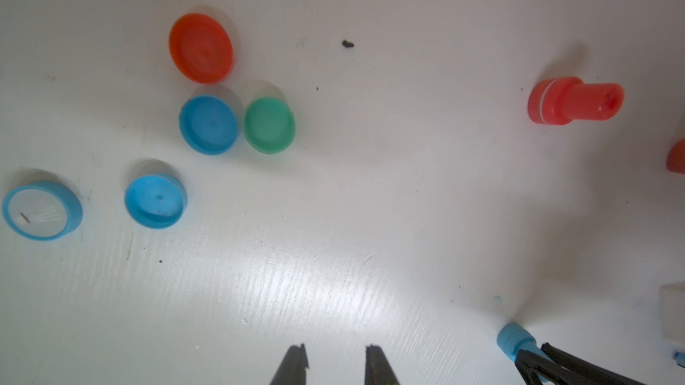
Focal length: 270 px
(1) To push the red stamp toward the orange cap at (x=200, y=47), which side of the red stamp does my hand go on, right or left, from the camera's view?
Solution: Right.
(2) If the orange cap at (x=200, y=47) is struck on the side facing toward the red stamp, which way does it get knocked from the camera's view, right or left?
Solution: Left.
(3) Which side edge, left or right, could the upturned blue cap at (x=42, y=211) reach with the shorter sideways trip?
Solution: Left.
(4) With x increasing rightward in the image, would sorting the list [the upturned blue cap at (x=42, y=211), the green cap at (x=269, y=125)] by ascending x leave it unchanged?
Solution: Yes.
(5) If you spun the picture half a turn, which of the upturned blue cap at (x=42, y=211) or the green cap at (x=269, y=125) would sit higher in the frame?
Solution: The upturned blue cap.
